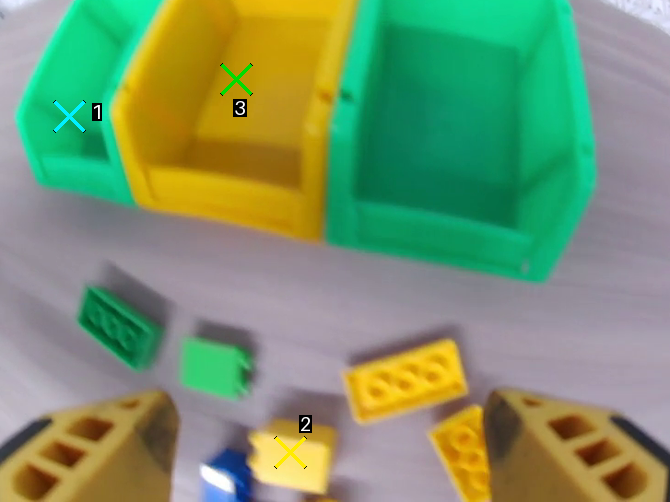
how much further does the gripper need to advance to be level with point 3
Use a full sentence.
Projected onto the approach axis, the distance from the fingertips to point 3 comes to 8.6 inches.
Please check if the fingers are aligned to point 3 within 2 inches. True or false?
false
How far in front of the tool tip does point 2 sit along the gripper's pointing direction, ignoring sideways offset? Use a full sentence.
Measured along the approach axis, the fingertips are short of point 2 by 1.7 inches.
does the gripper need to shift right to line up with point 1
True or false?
false
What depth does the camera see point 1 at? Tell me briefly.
The distance between the lens and point 1 is 9.8 inches.
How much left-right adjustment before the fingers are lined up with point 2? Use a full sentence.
Compared with the fingertips, point 2 sits off to the side by 1.0 inches left.
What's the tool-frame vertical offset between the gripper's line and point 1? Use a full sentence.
To line the gripper up with point 1 in its own frame, it must move 1.9 inches up.
